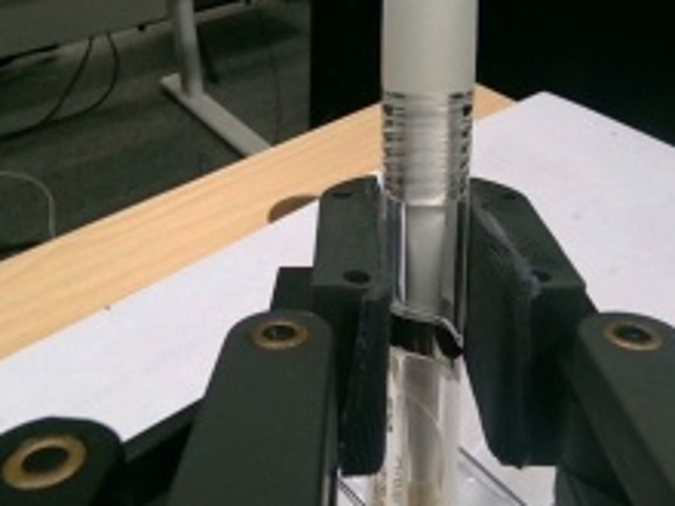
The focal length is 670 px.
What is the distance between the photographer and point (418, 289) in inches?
3.84

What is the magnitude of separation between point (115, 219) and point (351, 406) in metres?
0.401

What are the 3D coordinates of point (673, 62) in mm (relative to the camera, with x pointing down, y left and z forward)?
(-222, -393, 749)

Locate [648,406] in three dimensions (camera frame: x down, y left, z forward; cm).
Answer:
(1.4, -2.9, 6.1)

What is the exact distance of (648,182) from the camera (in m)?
0.454

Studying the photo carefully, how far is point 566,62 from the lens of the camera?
87.1 centimetres

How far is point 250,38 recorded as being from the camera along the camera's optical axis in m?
2.122

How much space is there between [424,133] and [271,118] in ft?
5.596

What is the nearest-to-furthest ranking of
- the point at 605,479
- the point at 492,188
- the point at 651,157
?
the point at 605,479
the point at 492,188
the point at 651,157

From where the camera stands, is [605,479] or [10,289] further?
[10,289]

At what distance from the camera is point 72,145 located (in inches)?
65.36

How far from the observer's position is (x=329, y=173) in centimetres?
49.2

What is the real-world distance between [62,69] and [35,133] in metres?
0.351

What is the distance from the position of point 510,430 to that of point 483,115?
0.504 metres

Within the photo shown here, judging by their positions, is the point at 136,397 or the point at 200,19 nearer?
the point at 136,397

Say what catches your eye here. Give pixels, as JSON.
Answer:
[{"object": "clear tube", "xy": [428, 59]}]

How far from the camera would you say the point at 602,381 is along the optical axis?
0.066m

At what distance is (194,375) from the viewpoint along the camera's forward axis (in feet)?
1.080
